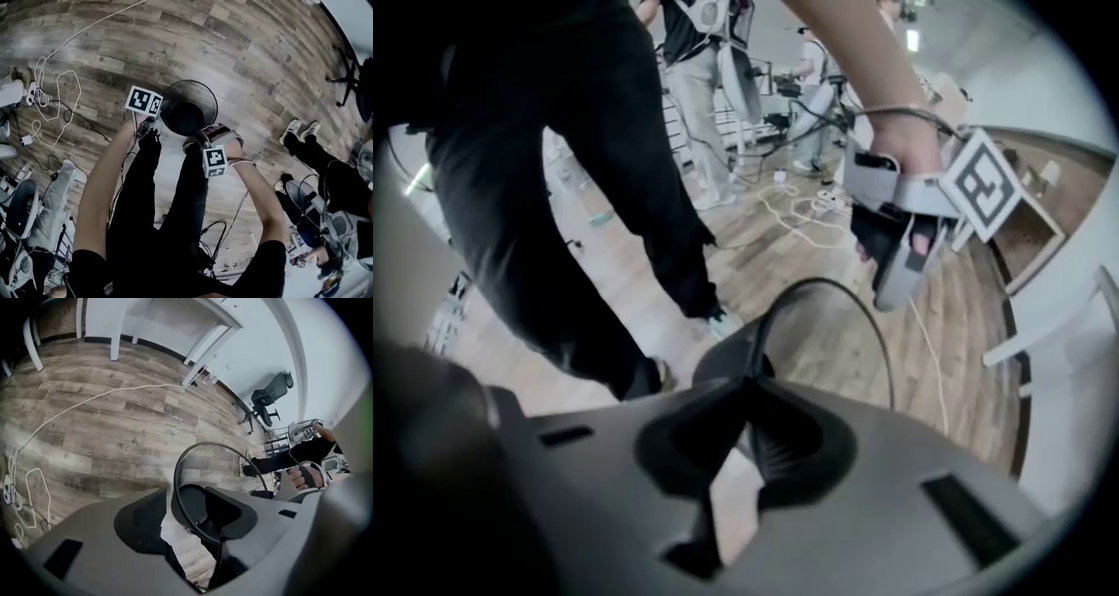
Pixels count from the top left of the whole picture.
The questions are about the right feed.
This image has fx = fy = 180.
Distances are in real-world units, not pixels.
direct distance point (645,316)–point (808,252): 84.2 cm.
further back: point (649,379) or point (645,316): Point (645,316).
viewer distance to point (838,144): 266.1 cm.
